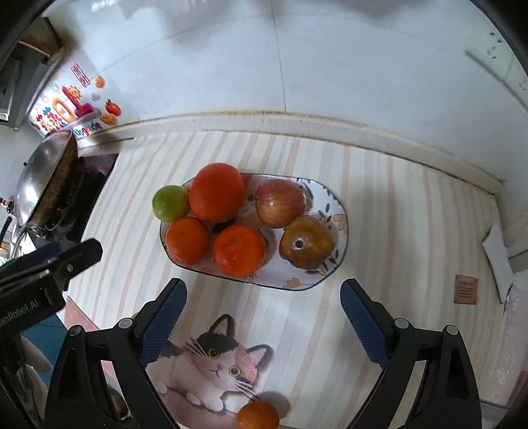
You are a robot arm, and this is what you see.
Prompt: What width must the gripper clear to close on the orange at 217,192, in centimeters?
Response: 7.5 cm.

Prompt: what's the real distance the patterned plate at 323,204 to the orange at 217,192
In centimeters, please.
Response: 14.7 cm.

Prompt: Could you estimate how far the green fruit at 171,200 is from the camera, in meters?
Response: 0.262 m.

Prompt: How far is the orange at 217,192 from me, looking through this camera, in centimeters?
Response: 24.7 cm.

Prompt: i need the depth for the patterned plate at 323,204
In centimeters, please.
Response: 28.0 cm.

